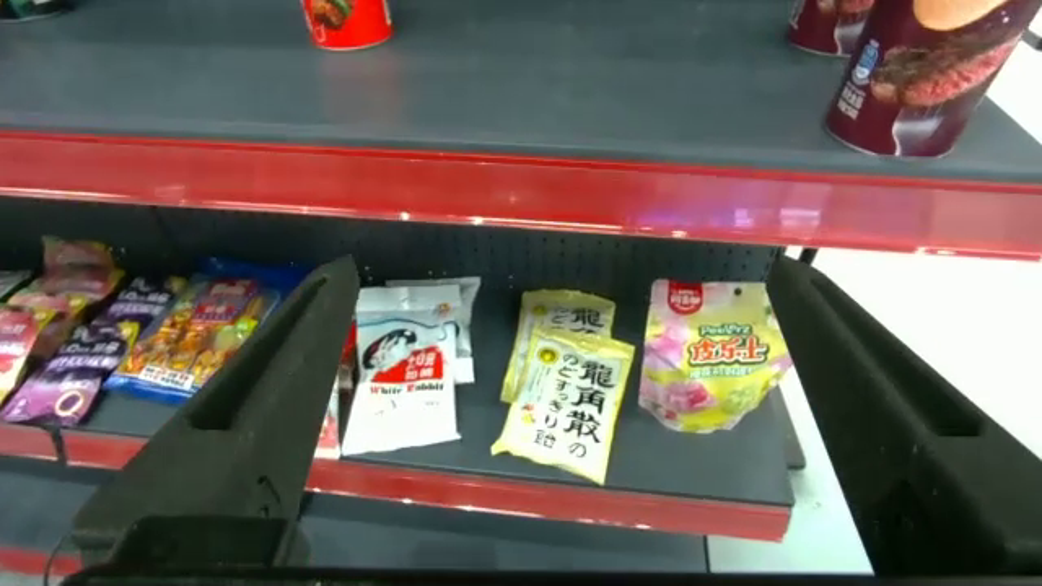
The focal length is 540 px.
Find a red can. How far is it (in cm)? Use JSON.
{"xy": [360, 31], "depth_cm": 41.1}
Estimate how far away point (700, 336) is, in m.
0.56
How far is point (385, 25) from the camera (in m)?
0.42
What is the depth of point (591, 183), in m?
0.30
